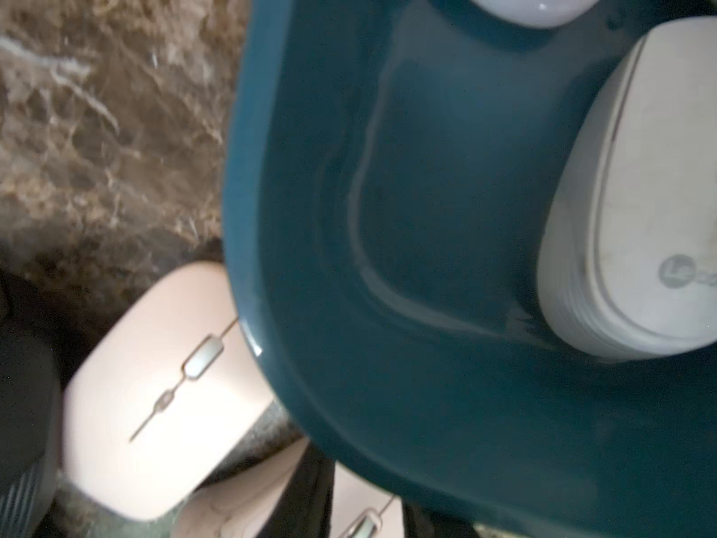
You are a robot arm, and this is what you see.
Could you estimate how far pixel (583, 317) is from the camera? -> 9.0 centimetres, roughly.
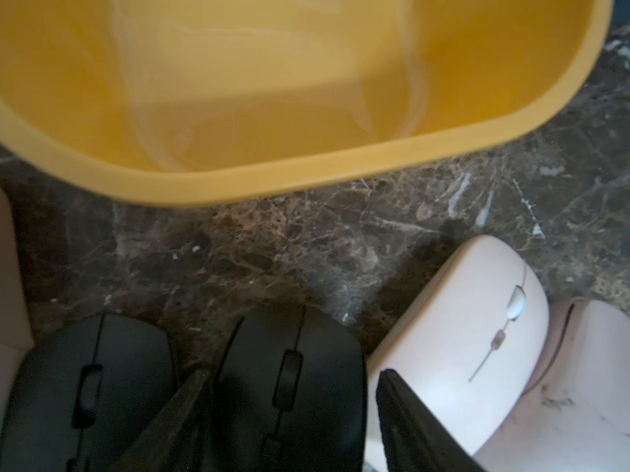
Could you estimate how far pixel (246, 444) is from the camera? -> 8.4 centimetres, roughly.
